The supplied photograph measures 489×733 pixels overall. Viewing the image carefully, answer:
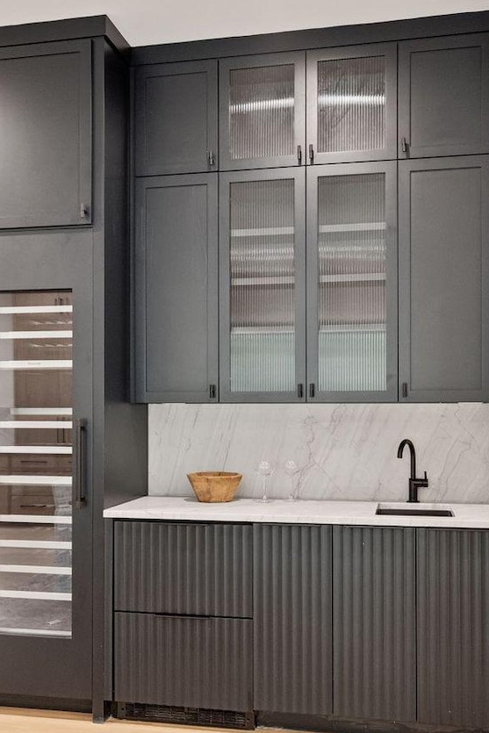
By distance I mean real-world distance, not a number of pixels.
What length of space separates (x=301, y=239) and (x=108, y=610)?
5.87 ft

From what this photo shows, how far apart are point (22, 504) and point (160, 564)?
2.17 ft

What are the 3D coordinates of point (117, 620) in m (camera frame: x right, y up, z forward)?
(-0.53, -1.06, 3.24)

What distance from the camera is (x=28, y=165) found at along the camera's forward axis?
3.38m

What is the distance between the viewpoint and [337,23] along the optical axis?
11.2 ft

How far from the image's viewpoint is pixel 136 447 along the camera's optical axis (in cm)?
368

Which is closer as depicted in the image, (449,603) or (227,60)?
(449,603)

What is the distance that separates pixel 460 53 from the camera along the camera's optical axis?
334 centimetres

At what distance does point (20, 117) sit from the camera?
3404 millimetres

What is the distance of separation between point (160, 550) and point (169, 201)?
5.11ft

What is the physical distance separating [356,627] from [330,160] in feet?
6.41

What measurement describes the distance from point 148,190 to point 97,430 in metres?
1.14

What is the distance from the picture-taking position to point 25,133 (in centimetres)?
339

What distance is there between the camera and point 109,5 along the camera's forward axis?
3229 millimetres

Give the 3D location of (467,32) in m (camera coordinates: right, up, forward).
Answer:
(0.94, 1.40, 3.33)

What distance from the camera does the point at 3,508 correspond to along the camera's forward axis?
11.0 feet

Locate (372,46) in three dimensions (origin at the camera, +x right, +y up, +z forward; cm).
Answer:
(55, 138, 341)

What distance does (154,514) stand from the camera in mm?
3225

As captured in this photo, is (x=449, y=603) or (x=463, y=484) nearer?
(x=449, y=603)

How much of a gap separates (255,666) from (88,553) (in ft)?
2.73
